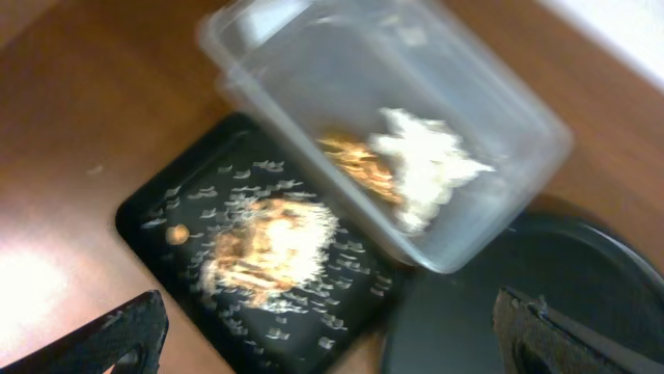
lens-to-spot at 185,321 distance (millimeters):
365
the spot at 141,229 camera distance (millimeters):
375
proximity winner the spot at 608,86 vs the spot at 72,318:
spot at 72,318
camera range to the spot at 288,221 (millimeters):
377
d(the spot at 608,86, the spot at 72,318) (millimeters):
703
camera range to the spot at 130,204 (millimeters):
359
depth of the spot at 113,111 (millimeters):
398
direct distance the spot at 113,111–the spot at 130,204 (millimeters):
123
